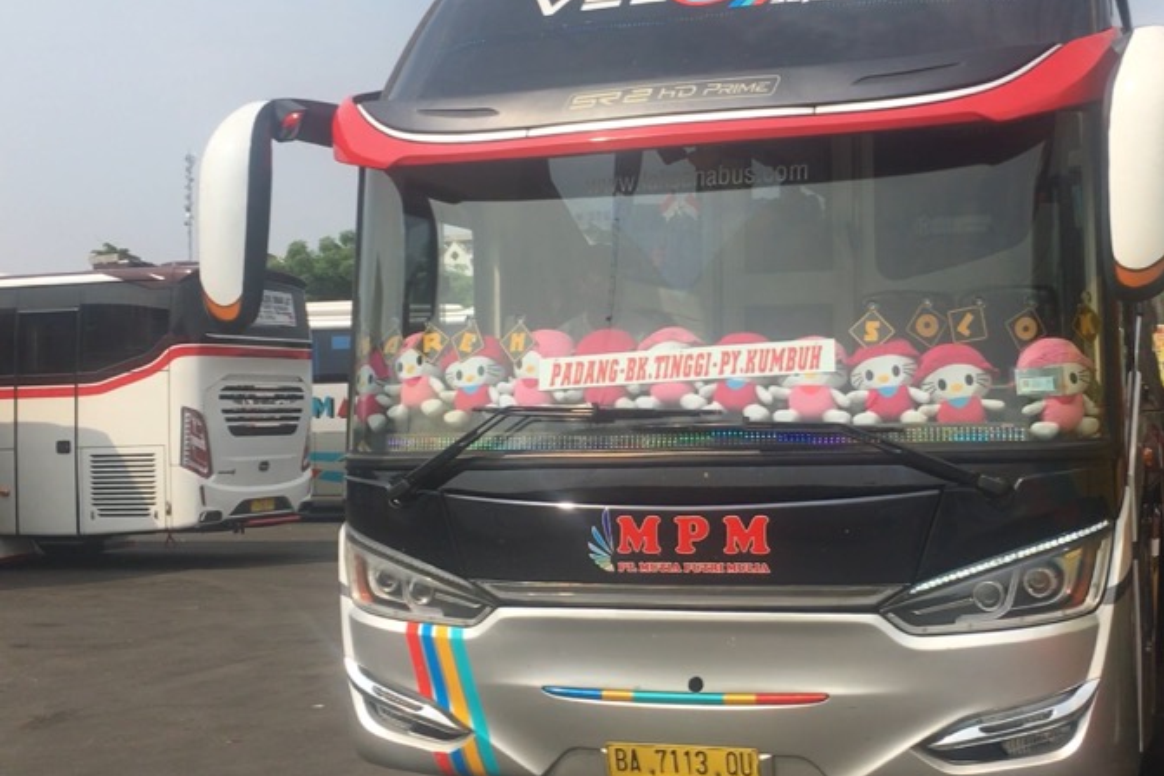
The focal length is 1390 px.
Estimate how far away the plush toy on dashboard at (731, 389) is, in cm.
407.4
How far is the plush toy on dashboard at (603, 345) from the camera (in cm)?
424.2
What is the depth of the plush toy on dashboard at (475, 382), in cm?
439.5
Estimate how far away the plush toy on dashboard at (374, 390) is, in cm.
456.2
